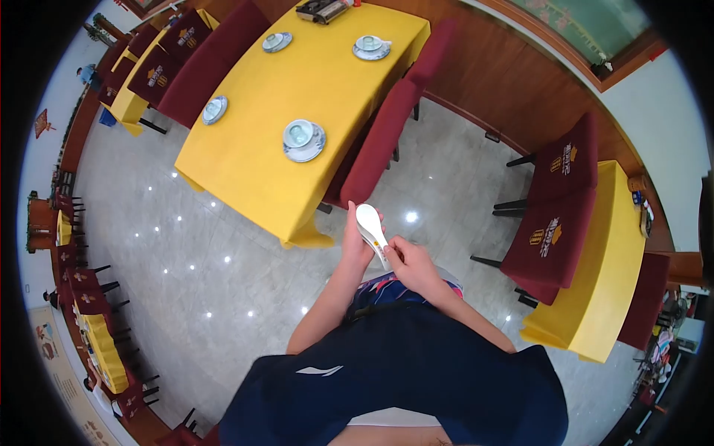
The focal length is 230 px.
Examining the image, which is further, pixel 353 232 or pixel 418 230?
pixel 418 230

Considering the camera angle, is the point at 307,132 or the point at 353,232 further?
the point at 307,132

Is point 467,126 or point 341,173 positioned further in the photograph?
point 467,126

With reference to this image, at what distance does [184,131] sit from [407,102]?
7.369 feet

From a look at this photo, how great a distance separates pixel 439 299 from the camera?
0.39 meters

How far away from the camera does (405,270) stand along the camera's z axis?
402mm

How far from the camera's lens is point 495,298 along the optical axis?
58.67 inches

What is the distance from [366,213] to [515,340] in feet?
6.21

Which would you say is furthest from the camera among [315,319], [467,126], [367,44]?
[467,126]

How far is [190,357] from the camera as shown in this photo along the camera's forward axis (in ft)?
4.83

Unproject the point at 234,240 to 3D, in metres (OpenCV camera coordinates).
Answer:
(-1.038, 0.098, 1.542)

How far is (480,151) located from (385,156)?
4.154 feet

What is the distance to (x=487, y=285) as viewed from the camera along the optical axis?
1.51 m

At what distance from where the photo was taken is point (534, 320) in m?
1.08

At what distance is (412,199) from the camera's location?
1567 mm

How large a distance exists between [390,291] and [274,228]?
0.52 meters

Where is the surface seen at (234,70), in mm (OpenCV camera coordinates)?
(-699, -821, 815)

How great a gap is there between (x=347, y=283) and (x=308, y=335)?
5.29 inches

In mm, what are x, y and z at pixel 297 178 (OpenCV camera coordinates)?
(-264, -183, 800)

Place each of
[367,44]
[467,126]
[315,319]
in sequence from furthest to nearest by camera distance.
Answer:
[467,126], [367,44], [315,319]

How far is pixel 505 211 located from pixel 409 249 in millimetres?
1468

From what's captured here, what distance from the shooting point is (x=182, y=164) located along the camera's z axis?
0.83 meters

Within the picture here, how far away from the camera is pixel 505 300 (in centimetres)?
148.2
